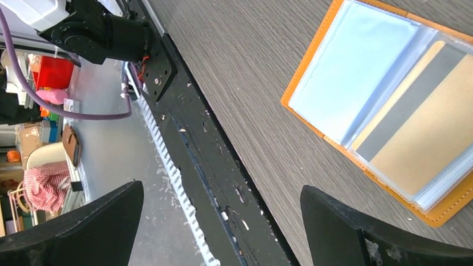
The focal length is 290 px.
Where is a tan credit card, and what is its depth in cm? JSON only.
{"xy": [445, 106], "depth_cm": 17.4}
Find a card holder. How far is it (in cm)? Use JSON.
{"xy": [397, 88], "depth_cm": 19.4}
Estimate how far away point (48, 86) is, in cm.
78.6
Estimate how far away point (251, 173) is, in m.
0.313
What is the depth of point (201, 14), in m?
0.362
